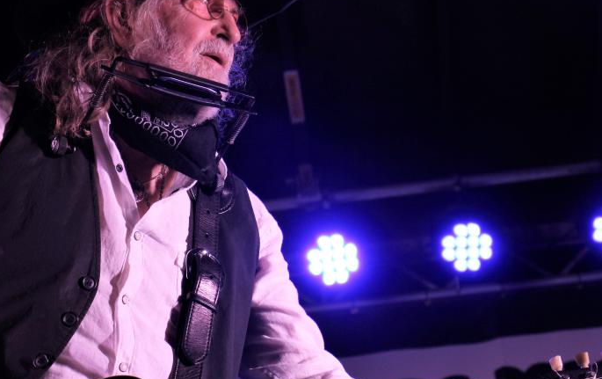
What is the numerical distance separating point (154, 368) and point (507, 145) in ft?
11.6

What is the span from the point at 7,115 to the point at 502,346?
3803 mm

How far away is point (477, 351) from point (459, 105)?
5.32 ft

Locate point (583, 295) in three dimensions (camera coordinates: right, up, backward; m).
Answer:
(1.88, -0.70, -5.11)

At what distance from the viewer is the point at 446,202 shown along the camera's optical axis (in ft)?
16.3

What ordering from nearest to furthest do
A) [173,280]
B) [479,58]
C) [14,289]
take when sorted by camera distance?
[14,289]
[173,280]
[479,58]

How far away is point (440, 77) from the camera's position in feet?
16.0

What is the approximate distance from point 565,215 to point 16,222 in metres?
3.69

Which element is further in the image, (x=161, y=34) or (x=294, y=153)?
(x=294, y=153)

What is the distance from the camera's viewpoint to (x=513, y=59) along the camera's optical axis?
485cm

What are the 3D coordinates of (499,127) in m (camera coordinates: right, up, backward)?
(1.31, 0.40, -5.09)

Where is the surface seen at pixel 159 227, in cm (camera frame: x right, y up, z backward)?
(-43, -11, -234)

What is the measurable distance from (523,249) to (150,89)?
10.3 ft

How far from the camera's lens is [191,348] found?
228cm

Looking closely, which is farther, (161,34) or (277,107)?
(277,107)

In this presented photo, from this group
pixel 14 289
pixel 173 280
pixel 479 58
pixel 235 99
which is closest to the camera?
pixel 14 289

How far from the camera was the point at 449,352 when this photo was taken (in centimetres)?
510

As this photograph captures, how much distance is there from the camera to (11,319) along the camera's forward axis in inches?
77.8

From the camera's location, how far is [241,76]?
349 centimetres

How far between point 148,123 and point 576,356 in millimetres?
1460

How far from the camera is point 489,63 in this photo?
4.87 m

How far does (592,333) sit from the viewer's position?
5069 mm

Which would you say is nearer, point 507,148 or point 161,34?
point 161,34
